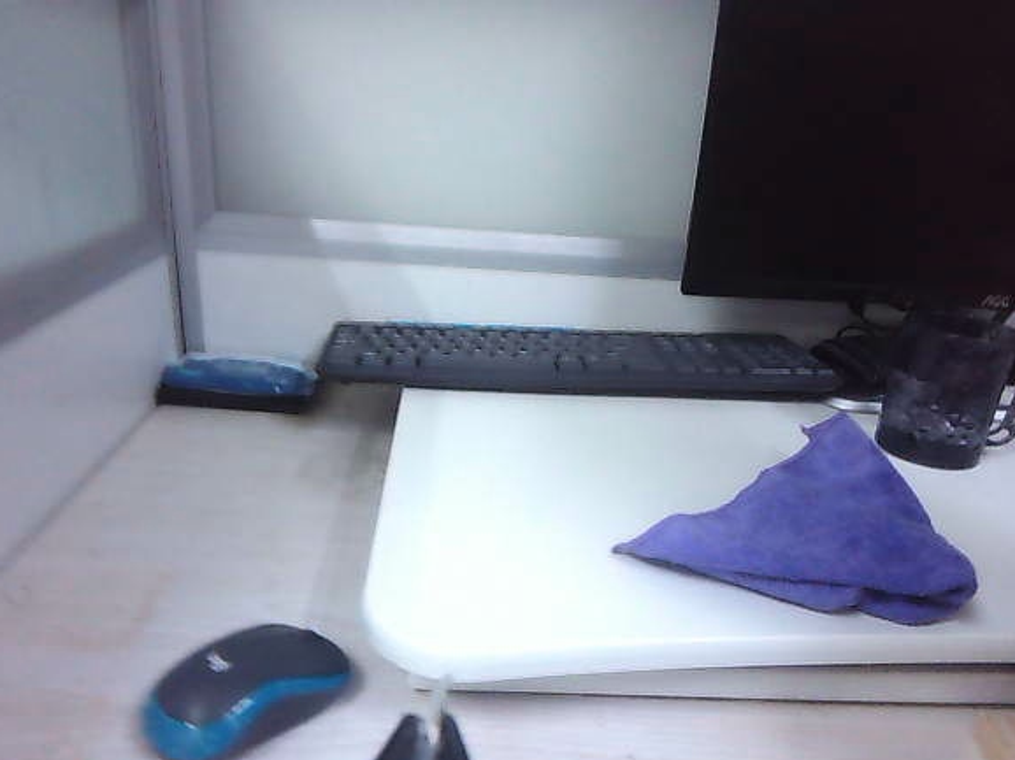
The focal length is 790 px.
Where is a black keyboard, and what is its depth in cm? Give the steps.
Position in the image: (492, 358)
Opposite edges: (324, 353), (829, 369)
Span in pixels = √((829 − 324)² + (369 − 353)²) = 505 px
Actual span ≈ 43.1 cm
Distance from the camera = focal length × actual span ÷ span in pixels = 790 × 43.1 ÷ 505 = 67.4 cm
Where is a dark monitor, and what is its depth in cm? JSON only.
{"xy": [878, 157], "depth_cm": 64.4}
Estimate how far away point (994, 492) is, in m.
0.550
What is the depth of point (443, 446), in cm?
54.6
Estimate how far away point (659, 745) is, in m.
0.383
